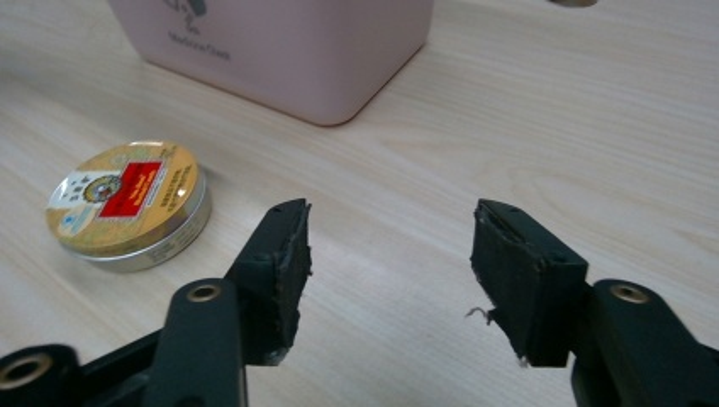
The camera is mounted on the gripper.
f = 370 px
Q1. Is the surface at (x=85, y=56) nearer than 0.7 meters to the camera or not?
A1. Yes.

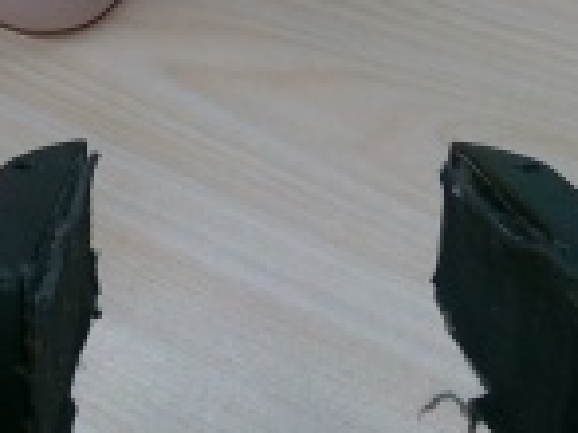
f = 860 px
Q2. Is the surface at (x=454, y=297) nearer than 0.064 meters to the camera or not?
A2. No.

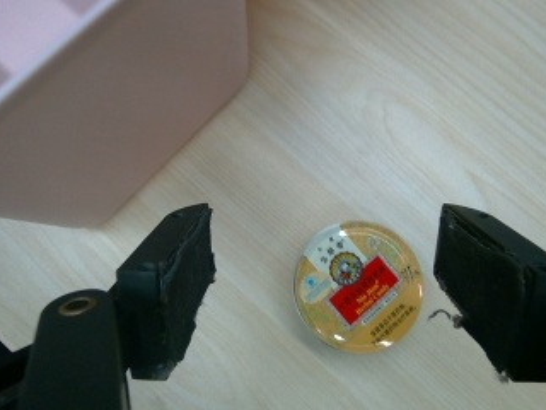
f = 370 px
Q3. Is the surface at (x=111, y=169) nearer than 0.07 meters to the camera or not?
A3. No.

